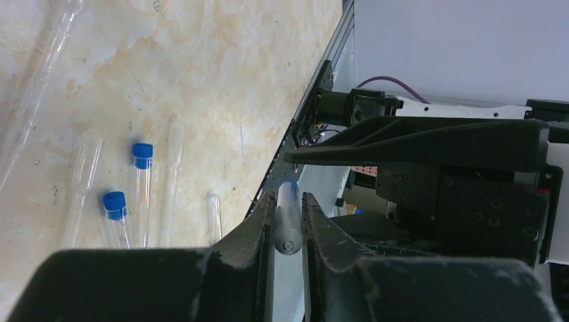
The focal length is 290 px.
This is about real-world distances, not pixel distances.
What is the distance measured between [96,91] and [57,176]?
0.180 ft

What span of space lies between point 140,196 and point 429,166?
0.207 meters

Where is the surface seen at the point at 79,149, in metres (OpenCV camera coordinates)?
(-0.126, -0.007, 0.172)

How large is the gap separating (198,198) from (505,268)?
0.927ft

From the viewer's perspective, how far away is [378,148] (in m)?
0.155

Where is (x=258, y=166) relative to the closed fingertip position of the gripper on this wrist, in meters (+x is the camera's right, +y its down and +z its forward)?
(-0.042, -0.012, 0.250)

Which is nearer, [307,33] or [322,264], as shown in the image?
[322,264]

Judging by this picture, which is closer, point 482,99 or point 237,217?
point 237,217

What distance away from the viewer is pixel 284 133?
1.517ft

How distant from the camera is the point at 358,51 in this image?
79.3 cm

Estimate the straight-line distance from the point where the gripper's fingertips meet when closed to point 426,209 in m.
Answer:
0.090

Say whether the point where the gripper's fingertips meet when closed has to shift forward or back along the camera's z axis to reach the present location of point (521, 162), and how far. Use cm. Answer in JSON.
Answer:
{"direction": "back", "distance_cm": 2.4}

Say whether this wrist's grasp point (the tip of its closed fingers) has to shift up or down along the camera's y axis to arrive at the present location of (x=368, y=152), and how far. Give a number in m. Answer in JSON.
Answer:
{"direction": "up", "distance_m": 0.024}

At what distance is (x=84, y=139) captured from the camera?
174 mm

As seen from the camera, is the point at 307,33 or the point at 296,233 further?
the point at 307,33

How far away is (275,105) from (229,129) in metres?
0.112

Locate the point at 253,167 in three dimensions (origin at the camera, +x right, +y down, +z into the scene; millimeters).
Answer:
(-48, 8, 386)

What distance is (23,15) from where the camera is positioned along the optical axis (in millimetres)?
137

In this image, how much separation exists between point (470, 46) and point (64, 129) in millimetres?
792

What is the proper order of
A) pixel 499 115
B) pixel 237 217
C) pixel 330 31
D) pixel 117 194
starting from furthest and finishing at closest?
pixel 330 31 > pixel 499 115 > pixel 237 217 > pixel 117 194

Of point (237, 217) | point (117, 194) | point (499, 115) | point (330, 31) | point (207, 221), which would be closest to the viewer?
point (117, 194)

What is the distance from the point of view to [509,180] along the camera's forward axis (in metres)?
0.143

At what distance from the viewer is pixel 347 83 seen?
79.2 cm

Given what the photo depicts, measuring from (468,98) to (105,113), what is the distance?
86.9 centimetres

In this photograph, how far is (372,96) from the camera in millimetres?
476

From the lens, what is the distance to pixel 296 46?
440 millimetres

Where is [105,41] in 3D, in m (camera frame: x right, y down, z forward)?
(-0.111, -0.072, 0.174)
